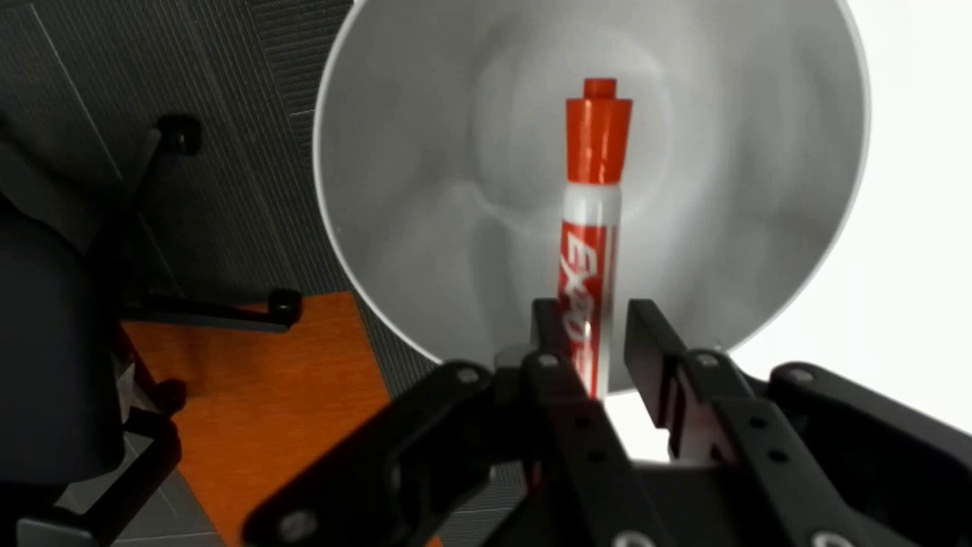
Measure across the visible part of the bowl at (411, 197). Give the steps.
Actual span: about 17.5 cm
Edges: (318, 196), (855, 196)
Span in pixels = 855 - 318 = 537 px
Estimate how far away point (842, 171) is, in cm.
18.0
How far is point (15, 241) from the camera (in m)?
0.62
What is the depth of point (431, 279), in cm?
23.3
